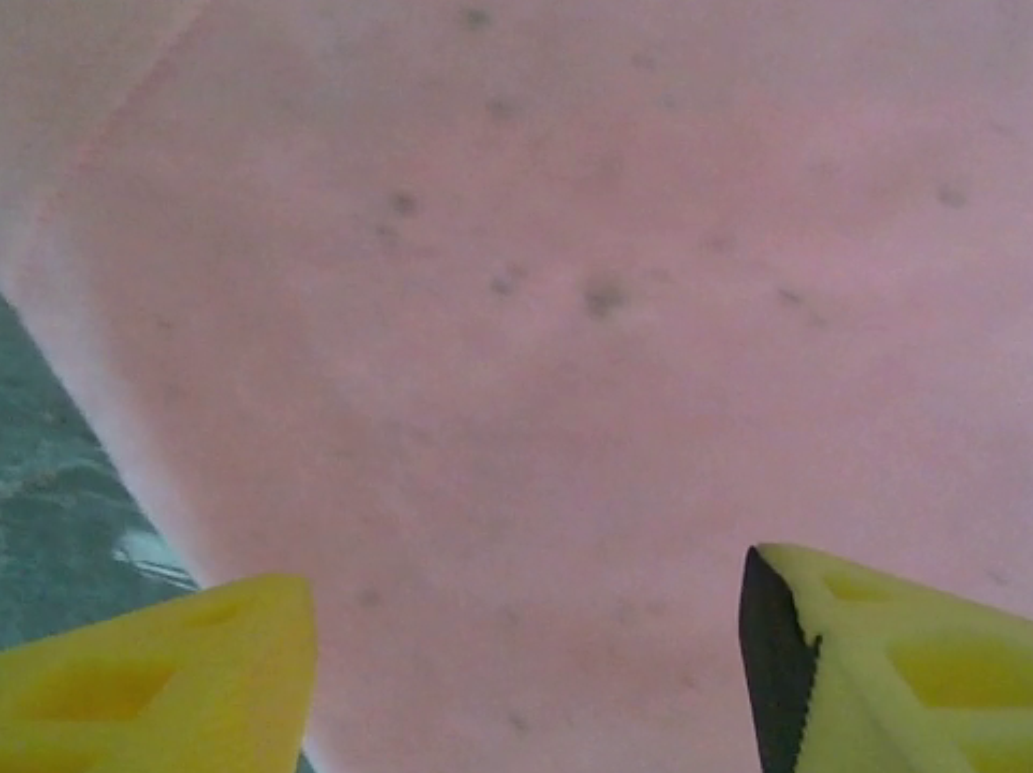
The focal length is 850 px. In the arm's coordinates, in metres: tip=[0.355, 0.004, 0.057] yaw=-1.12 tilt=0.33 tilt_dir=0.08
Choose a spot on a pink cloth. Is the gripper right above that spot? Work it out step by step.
Pink cloth: pixel (527, 190)
Spot straight below the gripper: (493, 453)
Gap right in the picture ≈ 0.006 m
Gap up in the picture ≈ 0.043 m
Picture right, in the arm's axes = (cos(yaw), sin(yaw)) = (cos(-1.12), sin(-1.12)) = (0.436, -0.900)
Picture up, in the arm's axes = (-sin(yaw), cos(yaw)) = (0.900, 0.436)
Move = gap right × picture right + gap up × picture up = 0.006 × (0.436, -0.900) + 0.043 × (0.900, 0.436) = (0.041, 0.013) m
Goal = tip + move = (0.355, 0.004) + (0.041, 0.013) = (0.396, 0.017) m
Length of the move = √(0.041² + 0.013²) = 0.043 m
Lined up (within 0.02 m)? 0.043 ≥ 0.02, so no
